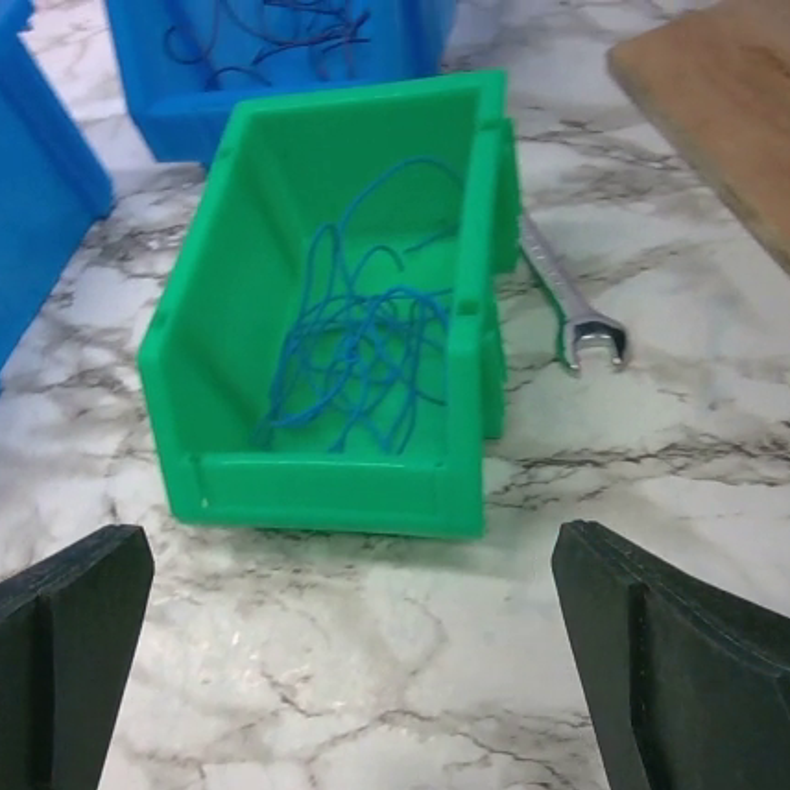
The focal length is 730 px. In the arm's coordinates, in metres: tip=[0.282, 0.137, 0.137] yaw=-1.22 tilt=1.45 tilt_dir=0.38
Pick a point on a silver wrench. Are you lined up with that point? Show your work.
Silver wrench: at (586, 327)
Spot straight below the gripper: (448, 691)
Offset right in the image ≈ 0.069 m
Offset up in the image ≈ 0.143 m
Image right, in the arm's axes = (cos(yaw), sin(yaw)) = (cos(-1.22), sin(-1.22)) = (0.344, -0.939)
Image up, in the arm's axes = (-sin(yaw), cos(yaw)) = (0.939, 0.344)
Move = offset right * image right + offset up * image up = 0.069 * (0.344, -0.939) + 0.143 * (0.939, 0.344) = (0.158, -0.016) m
New position = tip + move = (0.282, 0.137) + (0.158, -0.016) = (0.440, 0.121) m
Length of the move = sqrt(0.158^2 + (-0.016)^2) = 0.159 m
Lined up (within 0.02 m)? 0.159 >= 0.02, so no
